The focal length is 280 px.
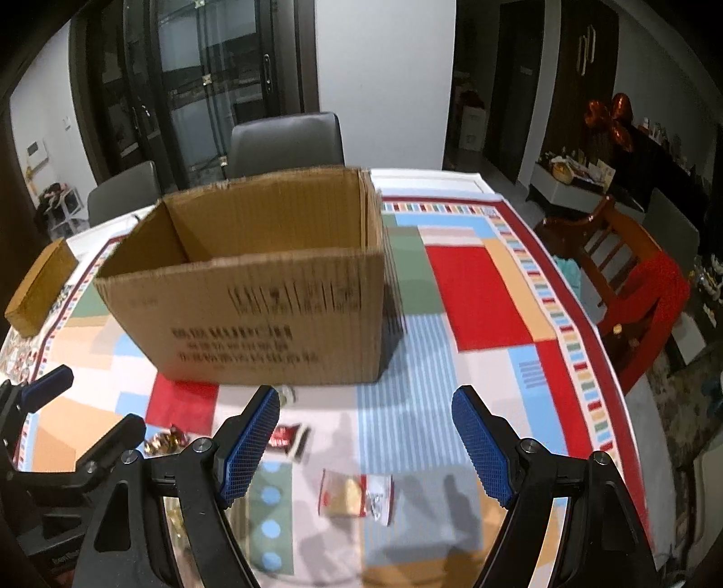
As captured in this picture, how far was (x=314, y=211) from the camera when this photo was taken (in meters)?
0.272

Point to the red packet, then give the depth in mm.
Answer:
(286, 436), 211 mm

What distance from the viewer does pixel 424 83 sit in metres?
0.907

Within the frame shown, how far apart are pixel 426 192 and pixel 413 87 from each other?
0.853m

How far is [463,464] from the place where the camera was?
208mm

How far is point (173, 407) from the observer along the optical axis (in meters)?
0.236

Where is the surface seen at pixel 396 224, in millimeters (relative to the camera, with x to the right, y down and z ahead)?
(50, -142, 438)

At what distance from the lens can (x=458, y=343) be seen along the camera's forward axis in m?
0.288

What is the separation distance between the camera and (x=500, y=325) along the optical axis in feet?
0.994

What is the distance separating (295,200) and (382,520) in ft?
0.994

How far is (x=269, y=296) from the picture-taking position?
0.161 meters

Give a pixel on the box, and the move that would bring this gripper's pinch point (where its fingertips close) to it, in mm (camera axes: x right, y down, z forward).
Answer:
[270,308], offset (-61, -38, 40)

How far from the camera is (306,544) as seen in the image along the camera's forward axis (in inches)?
6.45

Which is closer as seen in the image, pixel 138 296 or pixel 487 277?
pixel 138 296

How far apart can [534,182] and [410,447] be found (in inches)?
97.41

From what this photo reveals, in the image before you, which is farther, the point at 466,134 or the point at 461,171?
the point at 466,134

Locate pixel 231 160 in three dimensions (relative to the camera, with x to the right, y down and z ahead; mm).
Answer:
(-437, -490, 737)

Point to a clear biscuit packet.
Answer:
(356, 495)

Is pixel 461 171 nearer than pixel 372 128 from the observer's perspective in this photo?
No

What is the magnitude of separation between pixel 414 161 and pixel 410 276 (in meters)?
1.121
